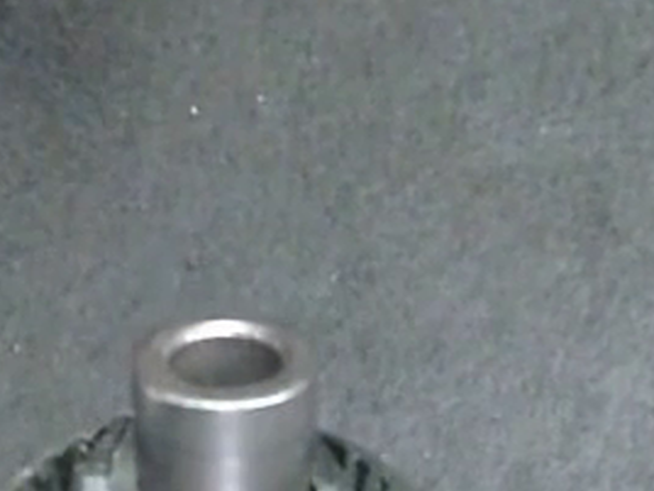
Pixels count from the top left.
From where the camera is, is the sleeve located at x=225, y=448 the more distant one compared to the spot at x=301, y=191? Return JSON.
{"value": false}
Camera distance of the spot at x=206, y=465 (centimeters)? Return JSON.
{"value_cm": 11.2}
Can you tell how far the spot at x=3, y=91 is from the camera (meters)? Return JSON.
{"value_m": 0.182}
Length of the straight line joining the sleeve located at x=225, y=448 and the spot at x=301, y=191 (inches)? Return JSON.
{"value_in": 3.3}
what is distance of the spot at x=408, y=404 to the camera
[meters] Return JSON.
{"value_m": 0.200}
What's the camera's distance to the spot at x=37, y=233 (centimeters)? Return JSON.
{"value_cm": 18.8}
